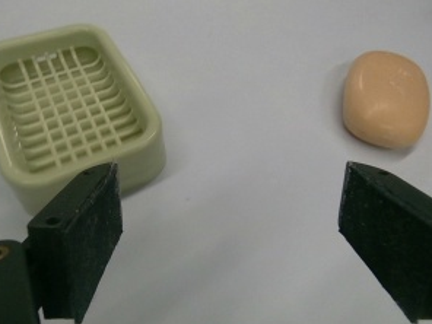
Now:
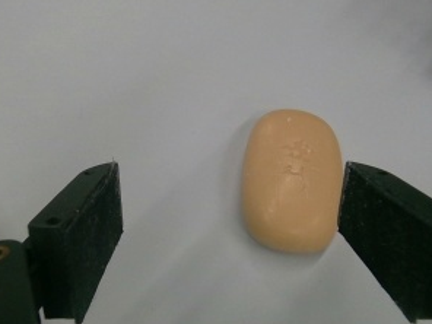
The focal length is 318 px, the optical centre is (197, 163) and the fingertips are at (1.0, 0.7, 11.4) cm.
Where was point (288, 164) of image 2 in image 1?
[387, 79]
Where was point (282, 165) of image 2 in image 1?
[382, 79]
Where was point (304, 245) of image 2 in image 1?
[395, 138]
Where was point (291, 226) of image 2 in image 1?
[386, 122]
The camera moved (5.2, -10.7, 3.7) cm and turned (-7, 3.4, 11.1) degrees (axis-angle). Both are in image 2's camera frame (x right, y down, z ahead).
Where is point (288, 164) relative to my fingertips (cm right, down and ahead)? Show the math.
In image 1: (387, 79)
Lens distortion: small
Corrected for the turn = (387, 79) rotated by (7, -3.4, -11.1) degrees = (347, 5)
Parallax in y = 5 − 164 = -159 px
Pixels from centre = 5 − 163 = -158 px
Depth = (focal length × move down − pixels from centre × move ahead) / parallax = (318 × (-10.7) − (-158) × 3.7) / (-159) = (-3402.6 − (-584.6)) / (-159) = -2818 / (-159) = 17.7 cm
Right of the camera = (x − centre x) × depth / focal length = (288 − 197) × 17.7 / 318 = 5.1 cm
Down from the camera = (y − centre y) × depth / focal length = (164 − 163) × 17.7 / 318 = 0.1 cm
Offset = (right, down, depth) − fingertips = (5.1, 0.1, 17.7) − (1.0, 0.7, 11.4) = (4.1, -0.6, 6.3) cm
If I closed now, would that point be between the fingertips? no
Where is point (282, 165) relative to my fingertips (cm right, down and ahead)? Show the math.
In image 1: (382, 79)
Lens distortion: small
Corrected for the turn = (382, 79) rotated by (7, -3.4, -11.1) degrees = (342, 6)
Parallax in y = 6 − 165 = -159 px
Pixels from centre = 6 − 163 = -157 px
Depth = (focal length × move down − pixels from centre × move ahead) / parallax = (318 × (-10.7) − (-157) × 3.7) / (-159) = (-3402.6 − (-580.9)) / (-159) = -2821.7 / (-159) = 17.7 cm
Right of the camera = (x − centre x) × depth / focal length = (282 − 197) × 17.7 / 318 = 4.7 cm
Down from the camera = (y − centre y) × depth / focal length = (165 − 163) × 17.7 / 318 = 0.1 cm
Offset = (right, down, depth) − fingertips = (4.7, 0.1, 17.7) − (1.0, 0.7, 11.4) = (3.7, -0.6, 6.3) cm
If I closed now, would that point be between the fingertips? no
